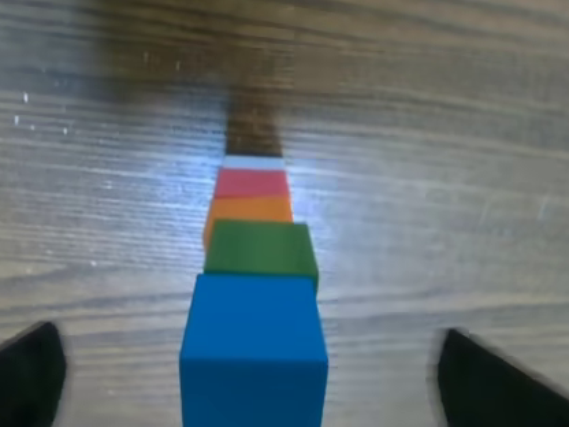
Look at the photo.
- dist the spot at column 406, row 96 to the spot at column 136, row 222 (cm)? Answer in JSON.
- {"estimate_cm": 13.2}
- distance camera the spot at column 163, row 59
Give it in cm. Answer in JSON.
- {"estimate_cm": 17.7}
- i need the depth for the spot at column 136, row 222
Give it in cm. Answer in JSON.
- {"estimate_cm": 20.5}
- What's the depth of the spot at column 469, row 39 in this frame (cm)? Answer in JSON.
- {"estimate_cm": 18.3}
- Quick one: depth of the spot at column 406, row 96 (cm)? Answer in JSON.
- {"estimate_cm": 19.1}
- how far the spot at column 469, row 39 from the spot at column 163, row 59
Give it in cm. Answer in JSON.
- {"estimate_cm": 12.3}
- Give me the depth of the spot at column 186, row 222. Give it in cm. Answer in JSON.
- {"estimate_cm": 20.7}
